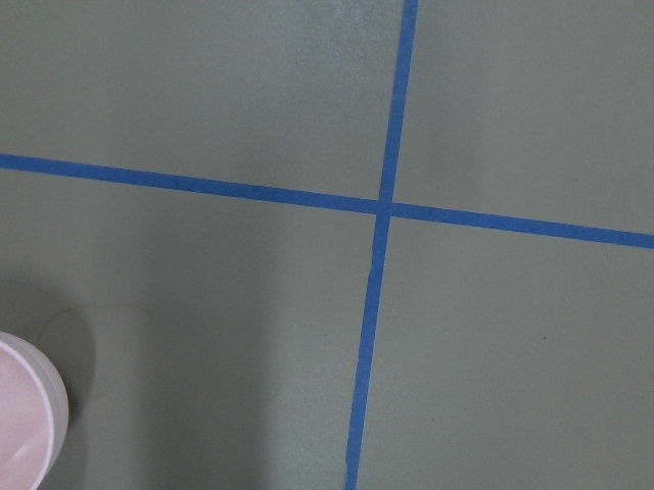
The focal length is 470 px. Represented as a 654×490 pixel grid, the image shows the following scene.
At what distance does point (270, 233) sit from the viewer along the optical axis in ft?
1.080

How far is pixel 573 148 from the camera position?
1.090 feet

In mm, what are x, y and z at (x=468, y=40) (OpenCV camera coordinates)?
(99, -142, 330)

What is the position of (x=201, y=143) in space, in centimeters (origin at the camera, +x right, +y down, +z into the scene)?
(-8.7, -6.9, 32.7)

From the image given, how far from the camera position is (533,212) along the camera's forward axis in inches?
13.09

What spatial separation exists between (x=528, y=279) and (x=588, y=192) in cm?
7.4

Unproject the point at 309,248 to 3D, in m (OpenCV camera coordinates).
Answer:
(-0.013, 0.004, 0.330)

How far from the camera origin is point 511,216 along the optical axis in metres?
0.332

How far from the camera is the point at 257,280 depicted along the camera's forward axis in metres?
0.329

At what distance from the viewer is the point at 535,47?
33.1cm

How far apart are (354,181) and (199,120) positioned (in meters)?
0.115

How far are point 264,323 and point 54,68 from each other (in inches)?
8.97

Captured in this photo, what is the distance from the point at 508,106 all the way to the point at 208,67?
21.1cm

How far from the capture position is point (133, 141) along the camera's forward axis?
0.326m

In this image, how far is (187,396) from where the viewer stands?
1.081 ft

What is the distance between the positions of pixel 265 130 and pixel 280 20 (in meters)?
0.076

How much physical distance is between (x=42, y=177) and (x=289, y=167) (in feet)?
0.560

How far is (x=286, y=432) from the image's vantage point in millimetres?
331
